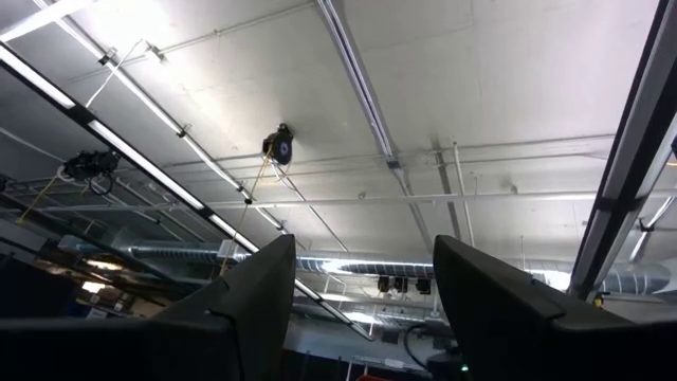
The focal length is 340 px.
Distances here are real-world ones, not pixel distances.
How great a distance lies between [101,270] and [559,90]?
6852 millimetres

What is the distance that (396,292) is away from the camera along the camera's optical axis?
4.997 m

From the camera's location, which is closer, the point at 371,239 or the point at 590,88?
the point at 590,88

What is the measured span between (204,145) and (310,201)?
1.219 metres

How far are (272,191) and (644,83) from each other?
10.501ft

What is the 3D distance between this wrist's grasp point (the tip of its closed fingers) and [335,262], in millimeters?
4505

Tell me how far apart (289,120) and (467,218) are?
6.816 ft

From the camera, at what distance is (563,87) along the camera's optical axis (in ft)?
7.124

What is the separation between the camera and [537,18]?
1.884m

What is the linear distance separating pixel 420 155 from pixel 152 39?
7.351ft

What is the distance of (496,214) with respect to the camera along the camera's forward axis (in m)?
3.396

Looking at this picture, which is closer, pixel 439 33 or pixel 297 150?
pixel 439 33

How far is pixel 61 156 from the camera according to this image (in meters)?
3.903

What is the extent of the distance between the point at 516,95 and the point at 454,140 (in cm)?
56.8

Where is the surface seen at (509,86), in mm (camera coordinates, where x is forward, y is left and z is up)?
(2249, -1113, 708)

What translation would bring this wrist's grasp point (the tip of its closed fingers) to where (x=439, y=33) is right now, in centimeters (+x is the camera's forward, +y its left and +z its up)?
(196.0, -58.9, 99.1)

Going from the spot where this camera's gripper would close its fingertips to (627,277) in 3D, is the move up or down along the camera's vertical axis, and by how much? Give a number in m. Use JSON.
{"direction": "down", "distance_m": 0.870}

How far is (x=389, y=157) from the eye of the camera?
3.011 metres

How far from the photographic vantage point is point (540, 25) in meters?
1.910

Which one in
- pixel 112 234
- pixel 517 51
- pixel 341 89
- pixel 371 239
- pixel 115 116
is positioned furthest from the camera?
pixel 112 234

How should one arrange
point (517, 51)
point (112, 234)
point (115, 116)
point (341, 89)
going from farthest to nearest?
point (112, 234) > point (115, 116) > point (341, 89) > point (517, 51)

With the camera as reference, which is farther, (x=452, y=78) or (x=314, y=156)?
(x=314, y=156)

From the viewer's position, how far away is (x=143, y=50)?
2535mm

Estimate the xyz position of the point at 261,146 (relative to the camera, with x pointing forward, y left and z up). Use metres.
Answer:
(3.252, 0.751, 0.445)

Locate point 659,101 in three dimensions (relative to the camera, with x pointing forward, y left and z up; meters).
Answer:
(1.493, -1.402, 0.406)

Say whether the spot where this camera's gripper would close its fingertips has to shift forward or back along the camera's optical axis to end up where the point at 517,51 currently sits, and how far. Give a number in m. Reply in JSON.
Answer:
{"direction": "forward", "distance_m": 1.938}

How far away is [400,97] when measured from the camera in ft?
8.245
